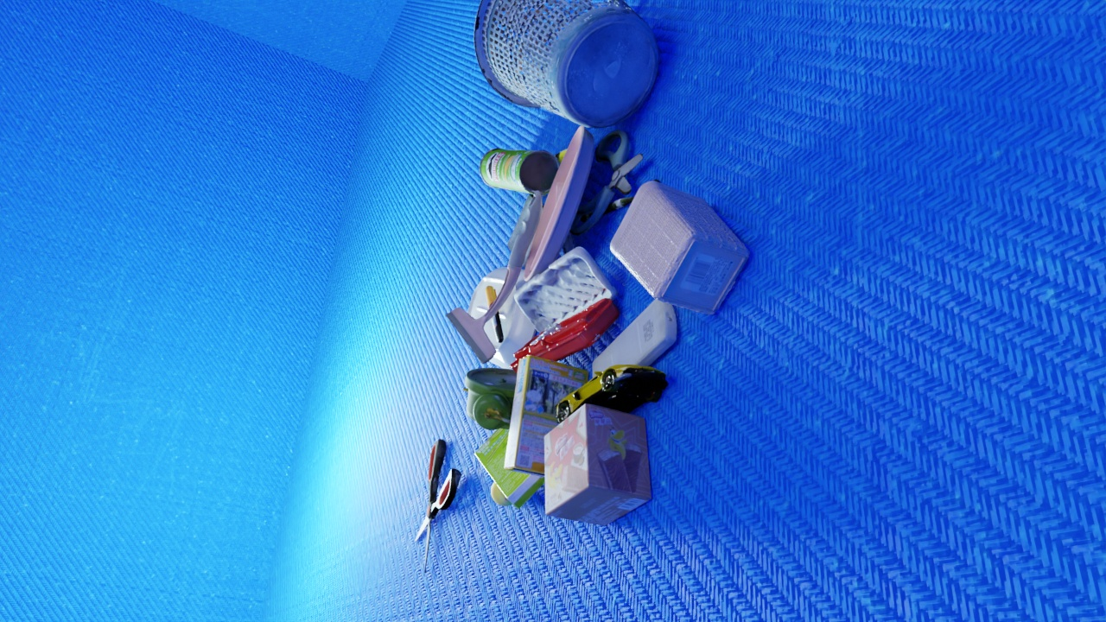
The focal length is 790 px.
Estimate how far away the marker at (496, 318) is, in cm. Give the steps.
Opposite edges: (489, 285), (501, 341)
True span across the line of sight ≈ 8.9 cm
Apparent span = √((501 − 489)² + (341 − 285)²) = 57 px
Depth = focal length × true span ÷ apparent span = 790 × 8.9 ÷ 57 = 123.4 cm
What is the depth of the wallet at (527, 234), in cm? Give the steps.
Opposite edges: (537, 192), (511, 268)
True span across the line of sight ≈ 13.1 cm
Apparent span = √((537 − 511)² + (268 − 192)²) = 80 px
Depth = focal length × true span ÷ apparent span = 790 × 13.1 ÷ 80 = 129.4 cm
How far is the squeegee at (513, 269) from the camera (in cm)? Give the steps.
Opposite edges: (537, 192), (480, 362)
True span across the line of sight ≈ 26.9 cm
Apparent span = √((537 − 480)² + (362 − 192)²) = 179 px
Depth = focal length × true span ÷ apparent span = 790 × 26.9 ÷ 179 = 118.7 cm
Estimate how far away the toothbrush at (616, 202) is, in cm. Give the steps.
Opposite edges: (580, 218), (660, 180)
True span across the line of sight ≈ 11.5 cm
Apparent span = √((660 − 580)² + (218 − 180)²) = 89 px
Depth = focal length × true span ÷ apparent span = 790 × 11.5 ÷ 89 = 102.1 cm
